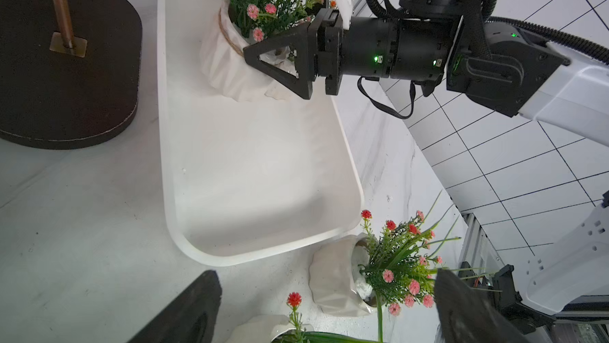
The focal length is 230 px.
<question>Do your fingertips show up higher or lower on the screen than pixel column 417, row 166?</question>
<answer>lower</answer>
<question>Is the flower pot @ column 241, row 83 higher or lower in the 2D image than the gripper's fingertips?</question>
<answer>higher</answer>
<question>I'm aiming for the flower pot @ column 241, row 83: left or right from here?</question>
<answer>left</answer>
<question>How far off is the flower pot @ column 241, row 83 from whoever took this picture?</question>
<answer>approximately 26.8 cm</answer>
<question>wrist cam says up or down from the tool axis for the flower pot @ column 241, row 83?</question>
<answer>up</answer>
